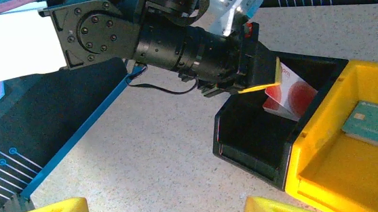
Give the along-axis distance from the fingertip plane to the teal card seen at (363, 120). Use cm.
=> 23.6 centimeters
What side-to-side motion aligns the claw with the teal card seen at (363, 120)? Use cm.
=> right by 26.1 centimeters
